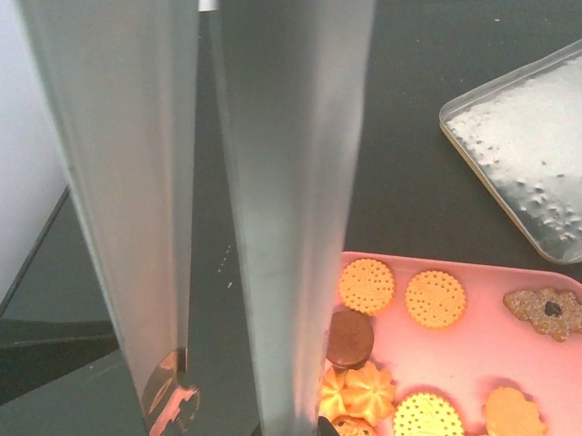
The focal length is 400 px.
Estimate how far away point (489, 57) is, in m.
0.42
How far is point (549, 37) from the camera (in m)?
0.41
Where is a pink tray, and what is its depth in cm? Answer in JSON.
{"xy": [488, 353], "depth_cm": 29.3}
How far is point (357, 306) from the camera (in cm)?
32.7
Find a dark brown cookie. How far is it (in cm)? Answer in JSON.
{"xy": [352, 335], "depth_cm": 31.1}
